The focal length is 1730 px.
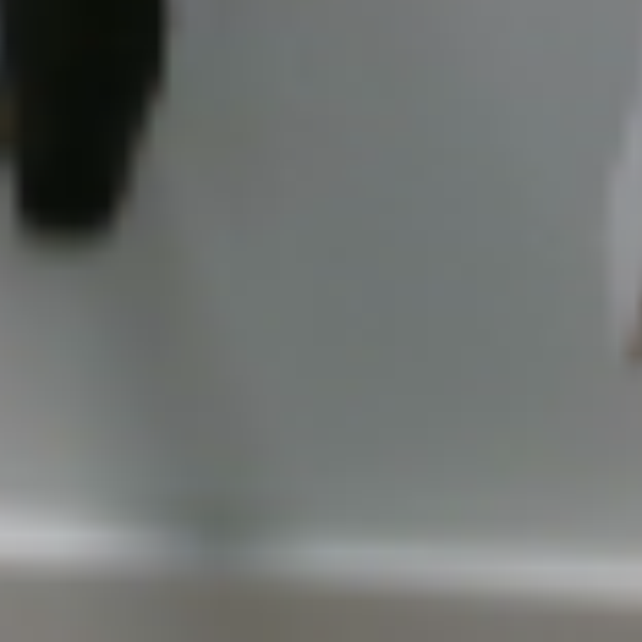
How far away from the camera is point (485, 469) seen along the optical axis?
1.331 feet

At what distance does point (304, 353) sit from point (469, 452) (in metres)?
0.04

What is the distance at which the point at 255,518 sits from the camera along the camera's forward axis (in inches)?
16.00

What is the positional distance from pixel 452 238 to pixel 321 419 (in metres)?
0.05

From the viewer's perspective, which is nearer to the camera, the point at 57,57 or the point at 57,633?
the point at 57,57

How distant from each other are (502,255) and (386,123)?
4.0 centimetres

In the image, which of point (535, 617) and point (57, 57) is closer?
point (57, 57)

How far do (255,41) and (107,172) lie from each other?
77 mm

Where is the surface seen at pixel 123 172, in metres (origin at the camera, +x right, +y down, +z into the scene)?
(-0.036, -0.027, 0.314)

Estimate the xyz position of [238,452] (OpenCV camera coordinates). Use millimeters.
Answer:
(-19, 31, 403)

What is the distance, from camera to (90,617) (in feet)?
1.31

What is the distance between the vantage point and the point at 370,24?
0.38 meters

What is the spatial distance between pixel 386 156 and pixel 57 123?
0.10 meters

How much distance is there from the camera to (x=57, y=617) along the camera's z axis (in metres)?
0.40

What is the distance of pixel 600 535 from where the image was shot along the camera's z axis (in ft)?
1.34

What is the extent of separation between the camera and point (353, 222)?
39.0 centimetres

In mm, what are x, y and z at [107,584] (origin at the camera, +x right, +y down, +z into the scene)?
(-49, 60, 397)

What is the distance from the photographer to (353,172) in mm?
387

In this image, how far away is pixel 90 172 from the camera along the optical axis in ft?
1.01
